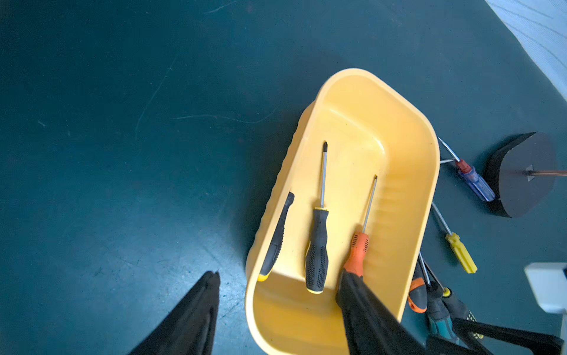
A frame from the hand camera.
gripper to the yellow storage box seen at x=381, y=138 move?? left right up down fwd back Right 130 mm, up 9 mm and forward 187 mm.
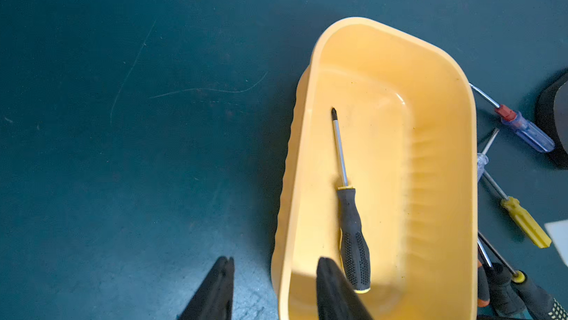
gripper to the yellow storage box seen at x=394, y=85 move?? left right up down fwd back Right 127 mm, up 24 mm and forward 188 mm.
